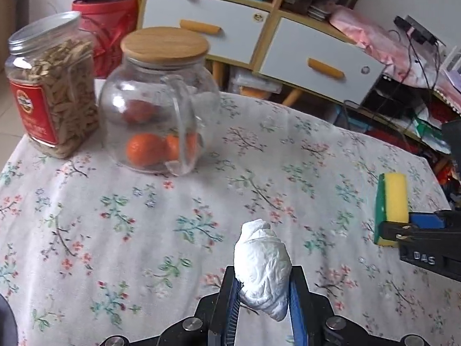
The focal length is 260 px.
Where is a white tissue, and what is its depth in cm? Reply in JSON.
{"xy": [262, 265], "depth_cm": 11.1}
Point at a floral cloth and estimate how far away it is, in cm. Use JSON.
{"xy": [94, 250], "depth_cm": 19.6}
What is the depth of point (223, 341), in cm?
7.0
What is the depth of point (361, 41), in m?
0.65
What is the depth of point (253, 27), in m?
0.63
